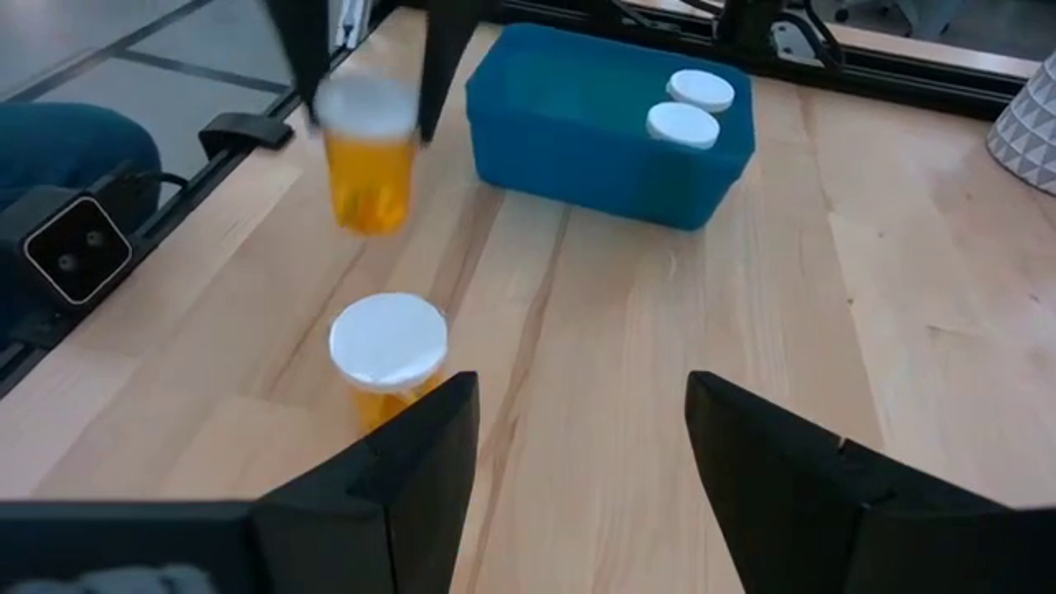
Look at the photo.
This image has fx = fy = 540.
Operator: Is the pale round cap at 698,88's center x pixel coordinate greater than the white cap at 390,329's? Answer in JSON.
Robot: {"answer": "yes"}
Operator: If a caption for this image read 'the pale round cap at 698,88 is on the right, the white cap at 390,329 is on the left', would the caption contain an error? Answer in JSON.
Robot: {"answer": "no"}
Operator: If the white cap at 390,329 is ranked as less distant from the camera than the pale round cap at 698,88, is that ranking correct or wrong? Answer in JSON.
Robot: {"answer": "correct"}
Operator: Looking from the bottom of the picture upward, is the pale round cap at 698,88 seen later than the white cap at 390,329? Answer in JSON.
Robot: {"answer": "yes"}
